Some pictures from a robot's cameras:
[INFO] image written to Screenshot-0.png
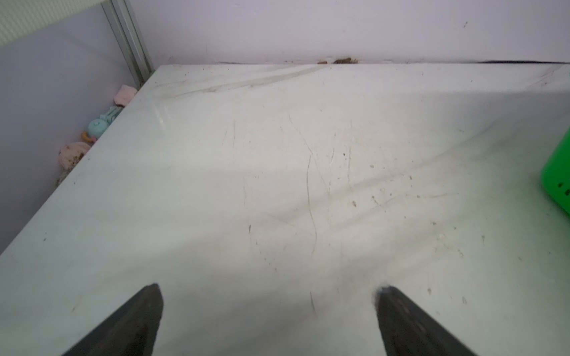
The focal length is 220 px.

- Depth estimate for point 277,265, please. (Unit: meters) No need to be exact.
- 0.17m, roughly.
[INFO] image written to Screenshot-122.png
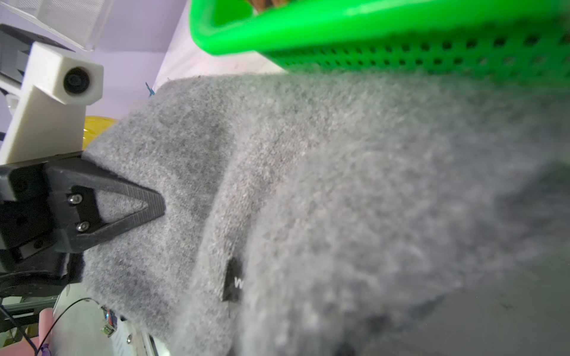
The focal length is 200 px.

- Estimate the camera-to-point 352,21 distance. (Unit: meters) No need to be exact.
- Approximately 0.07m.
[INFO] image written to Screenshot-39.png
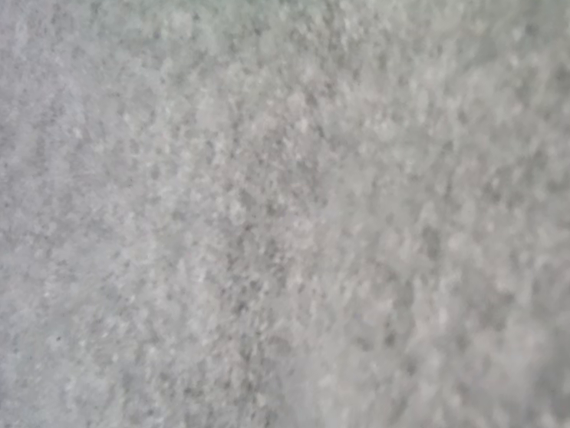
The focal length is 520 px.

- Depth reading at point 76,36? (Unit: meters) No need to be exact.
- 0.21m, roughly.
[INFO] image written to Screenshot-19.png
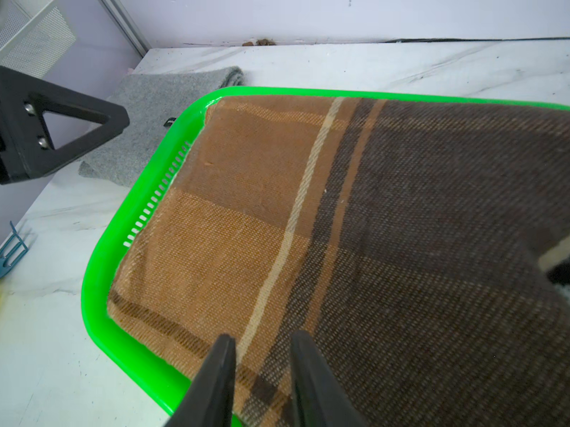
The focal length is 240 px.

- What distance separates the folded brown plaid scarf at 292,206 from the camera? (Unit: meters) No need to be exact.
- About 0.17m.
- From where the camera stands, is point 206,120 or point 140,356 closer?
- Point 140,356 is closer.
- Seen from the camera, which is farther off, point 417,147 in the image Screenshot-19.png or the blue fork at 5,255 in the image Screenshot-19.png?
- My answer is the blue fork at 5,255 in the image Screenshot-19.png.
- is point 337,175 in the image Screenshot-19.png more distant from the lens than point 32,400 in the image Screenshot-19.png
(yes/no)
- No
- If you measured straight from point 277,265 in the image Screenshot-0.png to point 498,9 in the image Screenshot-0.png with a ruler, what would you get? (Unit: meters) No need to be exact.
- That's roughly 0.46m.
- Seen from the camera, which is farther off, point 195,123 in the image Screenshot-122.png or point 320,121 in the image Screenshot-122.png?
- The more distant is point 195,123 in the image Screenshot-122.png.
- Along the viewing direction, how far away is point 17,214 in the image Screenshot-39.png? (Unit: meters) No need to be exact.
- The camera is 0.20m from point 17,214 in the image Screenshot-39.png.
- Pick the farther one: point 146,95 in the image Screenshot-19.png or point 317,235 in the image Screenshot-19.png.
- Point 146,95 in the image Screenshot-19.png.
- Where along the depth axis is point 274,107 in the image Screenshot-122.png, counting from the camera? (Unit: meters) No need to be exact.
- 0.12m.
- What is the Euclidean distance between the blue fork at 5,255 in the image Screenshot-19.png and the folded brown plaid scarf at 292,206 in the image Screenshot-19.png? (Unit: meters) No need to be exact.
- Somewhere around 0.57m.
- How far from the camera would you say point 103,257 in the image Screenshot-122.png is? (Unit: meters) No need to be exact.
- Somewhere near 0.16m.
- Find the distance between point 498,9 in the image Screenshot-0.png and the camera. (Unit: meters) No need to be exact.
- Point 498,9 in the image Screenshot-0.png sits about 0.34m away.
